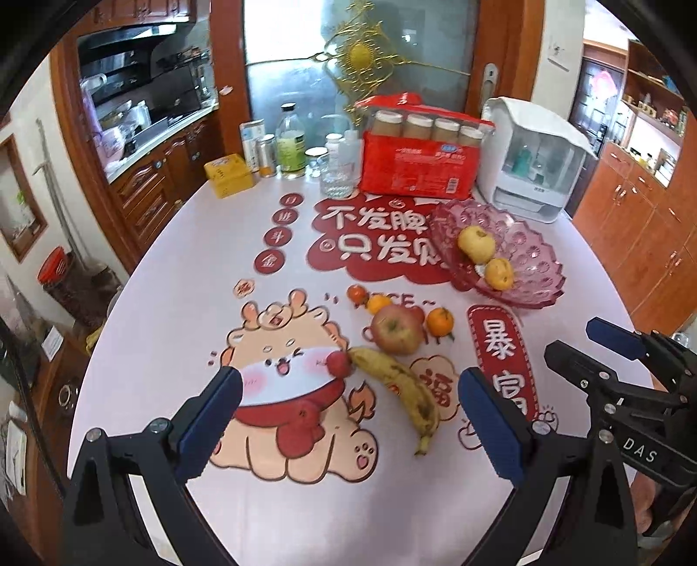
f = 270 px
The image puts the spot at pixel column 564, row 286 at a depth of 43.0 cm.
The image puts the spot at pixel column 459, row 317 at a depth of 37.9 cm.
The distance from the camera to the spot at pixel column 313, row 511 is 21.5 cm.
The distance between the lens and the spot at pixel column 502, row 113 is 42.5 cm.
